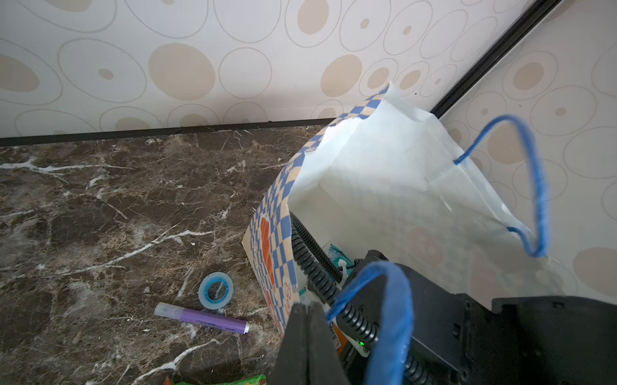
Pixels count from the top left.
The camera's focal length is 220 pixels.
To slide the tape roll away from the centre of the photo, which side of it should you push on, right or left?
right
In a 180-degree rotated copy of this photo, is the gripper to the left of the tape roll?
yes
